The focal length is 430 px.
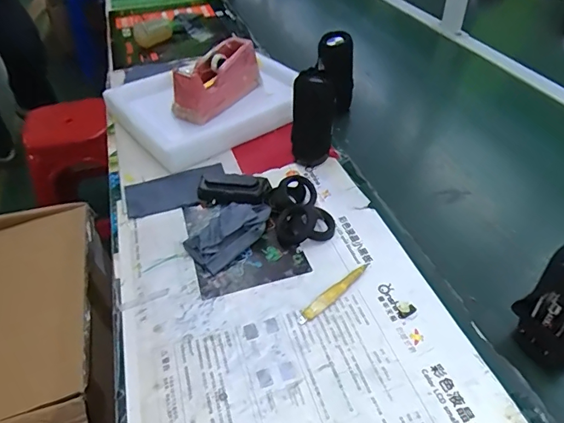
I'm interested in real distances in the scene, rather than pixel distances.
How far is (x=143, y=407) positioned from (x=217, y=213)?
293 mm

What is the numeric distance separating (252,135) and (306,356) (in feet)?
1.51

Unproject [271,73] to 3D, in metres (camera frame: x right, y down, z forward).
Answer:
(-0.022, -0.303, 0.950)

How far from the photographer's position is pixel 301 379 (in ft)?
1.50

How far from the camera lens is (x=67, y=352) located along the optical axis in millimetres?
984

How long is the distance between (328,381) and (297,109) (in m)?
0.42

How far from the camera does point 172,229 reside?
63.2 centimetres

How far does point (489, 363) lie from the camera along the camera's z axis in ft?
1.51

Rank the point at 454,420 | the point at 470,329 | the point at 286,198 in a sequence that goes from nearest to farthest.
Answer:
the point at 454,420 < the point at 470,329 < the point at 286,198

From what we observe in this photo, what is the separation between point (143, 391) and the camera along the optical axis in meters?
0.45

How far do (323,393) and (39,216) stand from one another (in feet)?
1.95

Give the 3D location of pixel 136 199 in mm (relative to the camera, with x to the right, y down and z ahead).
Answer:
(-234, -20, 694)

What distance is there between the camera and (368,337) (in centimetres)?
49.3

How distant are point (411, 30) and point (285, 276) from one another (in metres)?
1.43

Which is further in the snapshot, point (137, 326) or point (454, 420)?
point (137, 326)

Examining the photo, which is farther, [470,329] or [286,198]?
[286,198]

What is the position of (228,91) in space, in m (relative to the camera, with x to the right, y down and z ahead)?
(-0.107, -0.241, 0.871)

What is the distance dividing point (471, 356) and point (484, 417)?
6.3cm

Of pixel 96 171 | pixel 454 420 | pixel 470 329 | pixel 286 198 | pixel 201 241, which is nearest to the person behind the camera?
pixel 454 420

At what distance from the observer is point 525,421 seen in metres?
0.41

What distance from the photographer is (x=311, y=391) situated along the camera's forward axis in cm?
44.7

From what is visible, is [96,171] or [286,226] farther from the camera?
[96,171]

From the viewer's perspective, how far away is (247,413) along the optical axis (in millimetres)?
434
